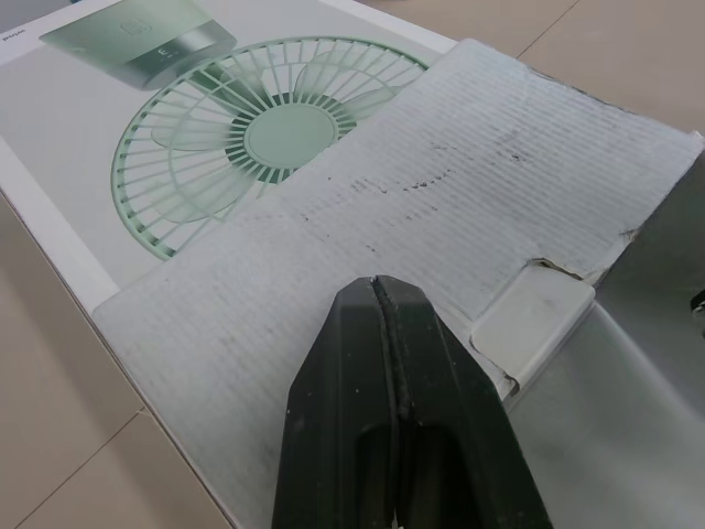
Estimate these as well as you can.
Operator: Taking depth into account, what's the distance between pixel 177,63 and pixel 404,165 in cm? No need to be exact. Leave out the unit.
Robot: 10
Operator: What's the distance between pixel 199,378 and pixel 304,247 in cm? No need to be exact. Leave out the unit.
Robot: 4
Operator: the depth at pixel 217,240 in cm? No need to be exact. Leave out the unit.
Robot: 11
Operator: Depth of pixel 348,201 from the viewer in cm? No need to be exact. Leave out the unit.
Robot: 12
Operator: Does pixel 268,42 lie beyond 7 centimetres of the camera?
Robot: yes
